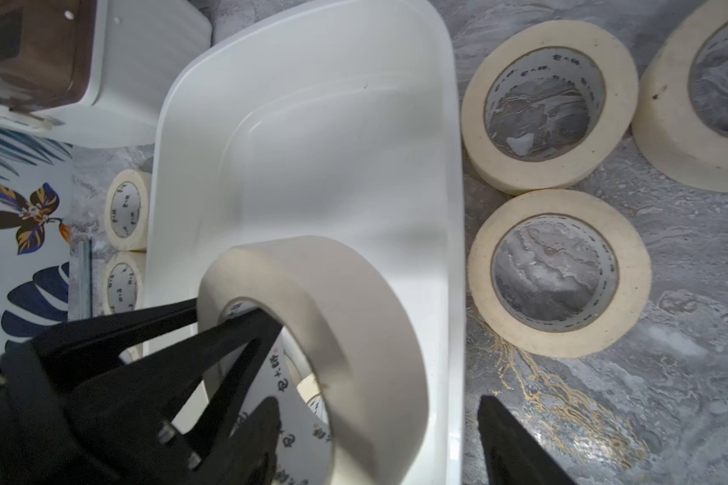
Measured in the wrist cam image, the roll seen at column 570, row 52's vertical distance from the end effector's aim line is 12 centimetres up.
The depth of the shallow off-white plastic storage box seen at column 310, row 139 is 34 centimetres.
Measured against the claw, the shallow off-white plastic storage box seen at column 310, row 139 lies left.
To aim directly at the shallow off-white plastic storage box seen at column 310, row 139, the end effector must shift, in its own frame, up.
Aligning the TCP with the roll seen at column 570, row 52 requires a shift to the right.
